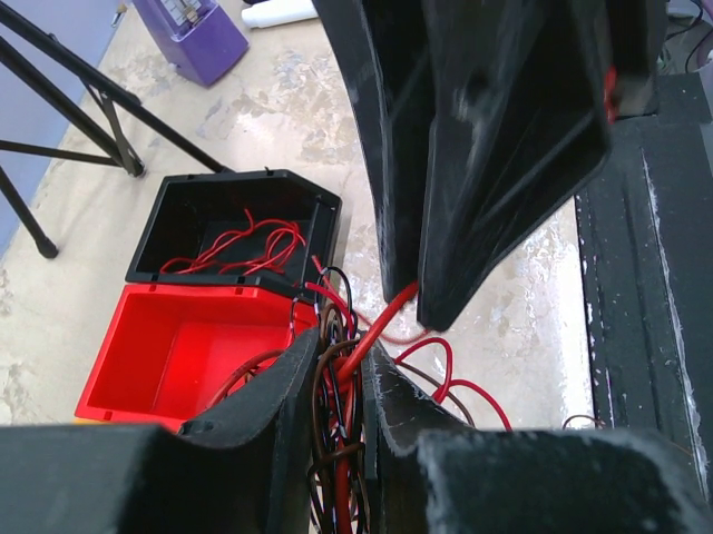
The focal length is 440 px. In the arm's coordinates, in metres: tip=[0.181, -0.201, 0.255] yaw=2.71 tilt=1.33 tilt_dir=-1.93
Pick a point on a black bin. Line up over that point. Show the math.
Black bin: at (196, 206)
Where the gripper would land: (339, 342)
Gap right in the image ≈ -0.234 m
Gap up in the image ≈ 0.235 m
Image right, in the arm's axes = (cos(yaw), sin(yaw)) = (cos(2.71), sin(2.71)) = (-0.908, 0.418)
Image up, in the arm's axes = (-sin(yaw), cos(yaw)) = (-0.418, -0.908)
Move = gap right × image right + gap up × image up = -0.234 × (-0.908, 0.418) + 0.235 × (-0.418, -0.908) = (0.114, -0.311) m
Goal = tip + move = (0.181, -0.201) + (0.114, -0.311) = (0.295, -0.512) m
Distance to move = √(0.114² + (-0.311)²) = 0.331 m
Lined up to begin with (within 0.02 m)? 0.331 ≥ 0.02, so no
